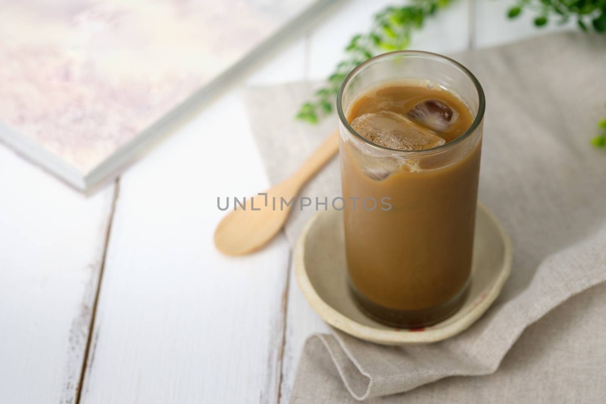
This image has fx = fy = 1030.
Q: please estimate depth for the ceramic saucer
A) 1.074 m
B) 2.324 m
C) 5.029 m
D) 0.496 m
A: D
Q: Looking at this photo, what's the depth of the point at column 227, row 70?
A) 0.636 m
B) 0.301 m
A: A
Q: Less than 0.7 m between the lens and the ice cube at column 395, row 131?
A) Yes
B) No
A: A
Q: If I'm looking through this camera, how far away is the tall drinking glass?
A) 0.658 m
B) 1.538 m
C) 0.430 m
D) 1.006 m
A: C
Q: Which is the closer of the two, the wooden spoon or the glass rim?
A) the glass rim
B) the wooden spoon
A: A
